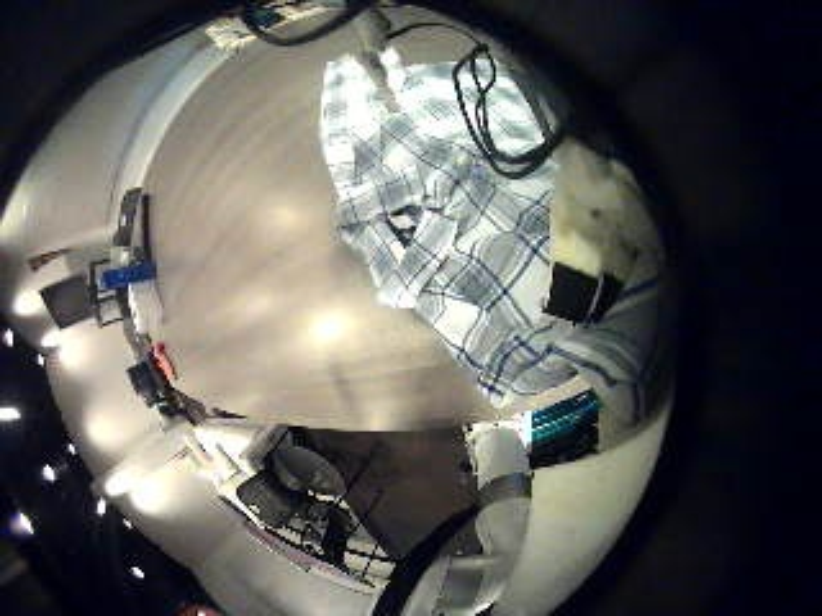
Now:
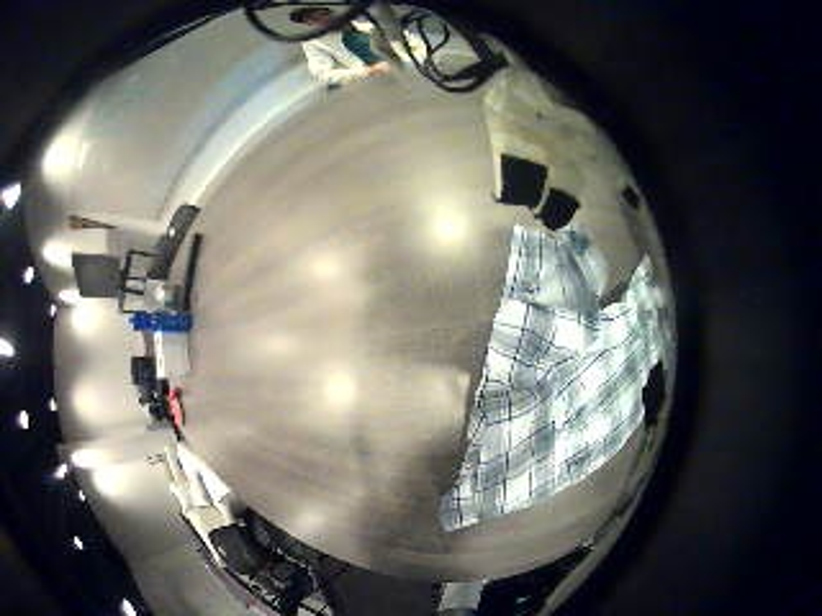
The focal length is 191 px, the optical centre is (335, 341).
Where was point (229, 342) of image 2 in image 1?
[184, 247]
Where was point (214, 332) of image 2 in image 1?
[172, 253]
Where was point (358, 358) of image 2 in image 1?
[271, 170]
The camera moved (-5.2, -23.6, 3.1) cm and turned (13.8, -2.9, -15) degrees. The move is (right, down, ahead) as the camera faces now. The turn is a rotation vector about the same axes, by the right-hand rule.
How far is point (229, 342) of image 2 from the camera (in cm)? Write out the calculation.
In image 1: (184, 247)
Lens distortion: too large to triangulate
Depth by eye: about 43.2 cm
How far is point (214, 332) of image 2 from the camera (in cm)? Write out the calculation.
In image 1: (172, 253)
Lens distortion: too large to triangulate
Depth by eye: about 48.2 cm
